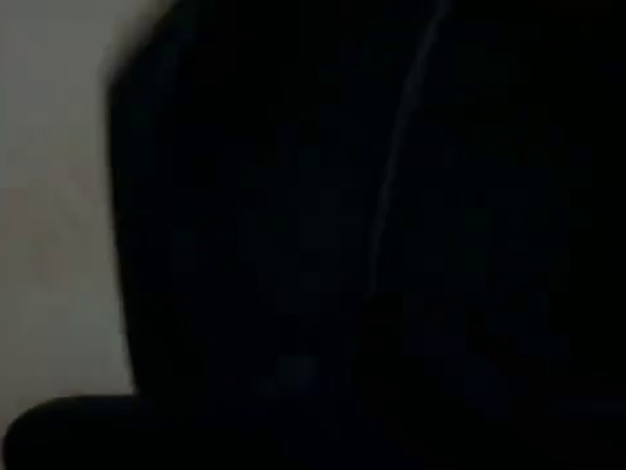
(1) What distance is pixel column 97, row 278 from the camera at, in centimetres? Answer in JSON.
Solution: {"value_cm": 16.1}
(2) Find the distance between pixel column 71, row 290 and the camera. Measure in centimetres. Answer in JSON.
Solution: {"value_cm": 15.7}
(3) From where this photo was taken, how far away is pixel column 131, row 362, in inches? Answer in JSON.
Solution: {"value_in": 6.1}
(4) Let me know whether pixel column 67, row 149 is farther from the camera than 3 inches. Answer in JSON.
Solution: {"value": true}
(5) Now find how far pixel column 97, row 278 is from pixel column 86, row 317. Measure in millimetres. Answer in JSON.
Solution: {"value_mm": 15}
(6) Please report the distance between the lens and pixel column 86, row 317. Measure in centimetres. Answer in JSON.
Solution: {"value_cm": 15.6}
